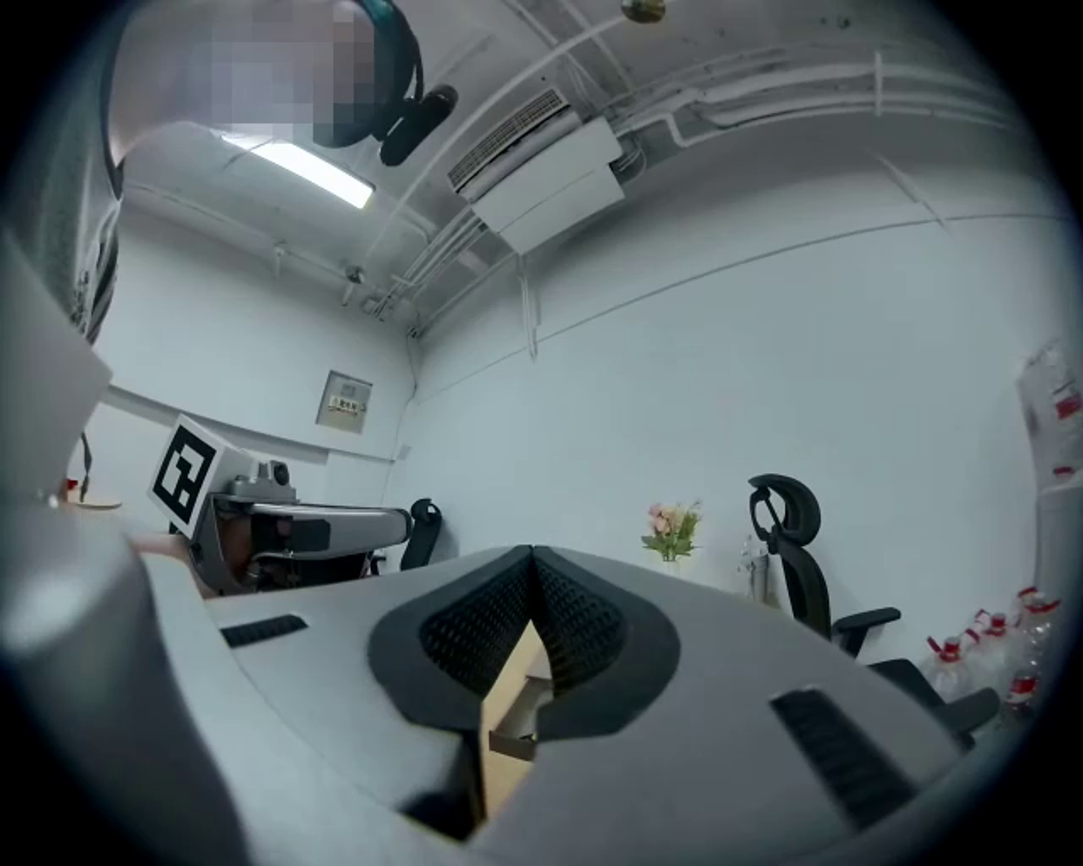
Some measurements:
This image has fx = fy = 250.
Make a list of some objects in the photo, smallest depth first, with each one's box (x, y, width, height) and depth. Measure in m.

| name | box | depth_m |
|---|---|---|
| pink flower bouquet | [641, 501, 61, 61] | 0.538 |
| metal electrical box | [316, 370, 56, 63] | 2.176 |

